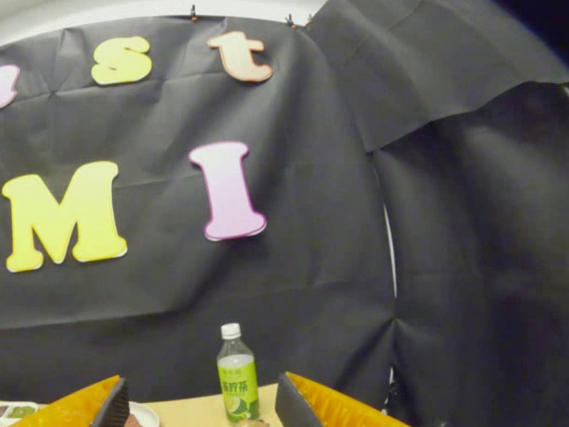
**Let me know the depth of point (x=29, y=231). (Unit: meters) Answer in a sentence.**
The depth of point (x=29, y=231) is 0.575 m.

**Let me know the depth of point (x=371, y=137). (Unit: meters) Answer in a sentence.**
The depth of point (x=371, y=137) is 0.919 m.

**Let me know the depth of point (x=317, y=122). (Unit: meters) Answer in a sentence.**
The depth of point (x=317, y=122) is 0.936 m.

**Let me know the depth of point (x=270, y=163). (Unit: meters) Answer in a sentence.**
The depth of point (x=270, y=163) is 0.855 m.

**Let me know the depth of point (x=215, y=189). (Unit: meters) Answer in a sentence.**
The depth of point (x=215, y=189) is 0.798 m.

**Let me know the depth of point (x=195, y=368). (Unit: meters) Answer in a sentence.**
The depth of point (x=195, y=368) is 0.672 m.

